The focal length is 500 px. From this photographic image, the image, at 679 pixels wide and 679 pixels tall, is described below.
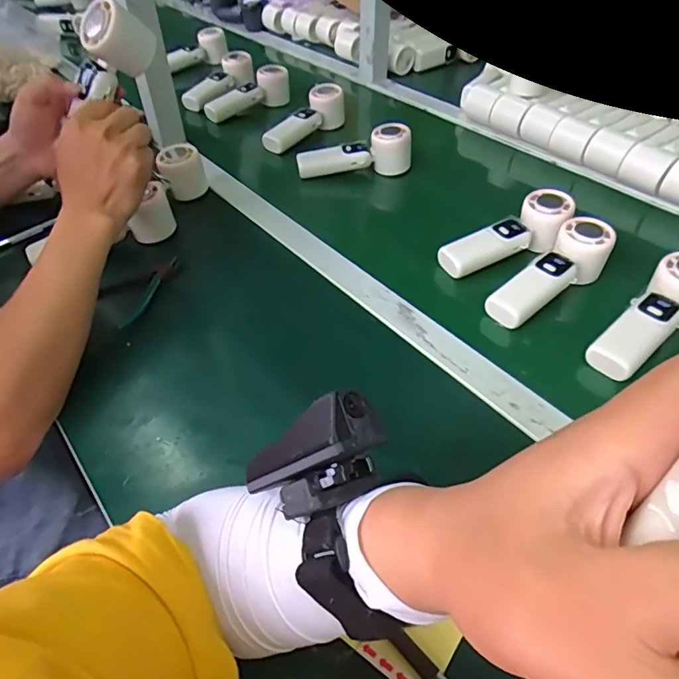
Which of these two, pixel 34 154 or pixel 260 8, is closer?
pixel 34 154

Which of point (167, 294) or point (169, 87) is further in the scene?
point (169, 87)

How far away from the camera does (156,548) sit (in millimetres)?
242

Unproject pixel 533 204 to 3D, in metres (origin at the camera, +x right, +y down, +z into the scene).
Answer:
(0.225, -0.157, 0.576)

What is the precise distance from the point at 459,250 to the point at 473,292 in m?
0.051

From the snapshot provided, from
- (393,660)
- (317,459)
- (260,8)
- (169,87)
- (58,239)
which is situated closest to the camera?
(317,459)

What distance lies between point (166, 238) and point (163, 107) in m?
0.234

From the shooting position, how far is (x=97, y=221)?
0.455 metres

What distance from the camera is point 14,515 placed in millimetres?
574

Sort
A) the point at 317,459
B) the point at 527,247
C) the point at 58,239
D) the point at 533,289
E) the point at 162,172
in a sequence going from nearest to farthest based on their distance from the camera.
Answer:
the point at 317,459, the point at 58,239, the point at 533,289, the point at 527,247, the point at 162,172

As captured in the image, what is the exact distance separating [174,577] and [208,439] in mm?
193

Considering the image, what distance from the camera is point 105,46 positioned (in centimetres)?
49.6

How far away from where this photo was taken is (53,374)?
404 mm

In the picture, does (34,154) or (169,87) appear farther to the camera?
(169,87)

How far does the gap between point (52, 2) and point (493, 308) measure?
4.784 ft

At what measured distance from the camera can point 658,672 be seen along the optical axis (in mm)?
97

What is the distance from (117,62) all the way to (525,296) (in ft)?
1.609

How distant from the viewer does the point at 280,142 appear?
2.471 feet

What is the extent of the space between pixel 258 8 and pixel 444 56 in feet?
1.567

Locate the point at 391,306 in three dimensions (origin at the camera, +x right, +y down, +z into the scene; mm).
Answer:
(55, -34, 521)

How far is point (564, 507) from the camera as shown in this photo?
128mm

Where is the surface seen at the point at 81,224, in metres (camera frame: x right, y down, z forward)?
(-0.231, -0.103, 0.444)

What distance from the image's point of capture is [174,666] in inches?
8.67
